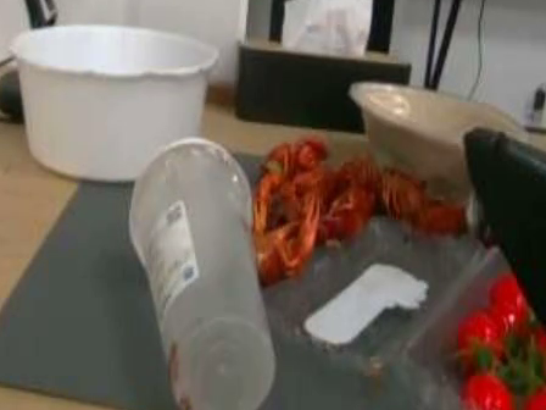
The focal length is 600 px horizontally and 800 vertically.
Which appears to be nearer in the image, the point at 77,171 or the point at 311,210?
the point at 311,210

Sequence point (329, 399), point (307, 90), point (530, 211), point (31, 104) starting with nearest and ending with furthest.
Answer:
point (530, 211) → point (329, 399) → point (31, 104) → point (307, 90)

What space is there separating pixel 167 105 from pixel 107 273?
0.16 meters

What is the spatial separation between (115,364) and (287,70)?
0.49 metres

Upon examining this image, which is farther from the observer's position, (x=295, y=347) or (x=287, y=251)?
(x=287, y=251)

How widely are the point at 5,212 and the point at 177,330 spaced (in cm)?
25.0

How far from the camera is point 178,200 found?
36.1cm

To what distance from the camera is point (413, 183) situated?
0.58 metres

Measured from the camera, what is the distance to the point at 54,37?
0.65 m

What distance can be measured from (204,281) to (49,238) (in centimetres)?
19.7

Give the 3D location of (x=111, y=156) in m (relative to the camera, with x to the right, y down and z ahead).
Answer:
(-0.150, -0.032, 0.545)

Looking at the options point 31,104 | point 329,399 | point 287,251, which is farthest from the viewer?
point 31,104

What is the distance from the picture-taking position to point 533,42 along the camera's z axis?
9.988ft

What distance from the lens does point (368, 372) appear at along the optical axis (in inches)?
14.39

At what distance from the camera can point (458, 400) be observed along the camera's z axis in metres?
0.33

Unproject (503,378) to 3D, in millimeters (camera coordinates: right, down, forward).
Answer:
(129, 73, 375)

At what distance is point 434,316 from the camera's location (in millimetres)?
388

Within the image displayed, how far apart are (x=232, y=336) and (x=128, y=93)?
271 mm

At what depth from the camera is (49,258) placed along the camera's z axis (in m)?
0.43

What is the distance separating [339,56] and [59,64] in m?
0.35

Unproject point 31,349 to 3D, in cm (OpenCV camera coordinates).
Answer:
(-14.2, 6.5, 34.3)

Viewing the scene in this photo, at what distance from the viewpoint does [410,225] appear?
538 mm

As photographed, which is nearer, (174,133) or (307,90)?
(174,133)
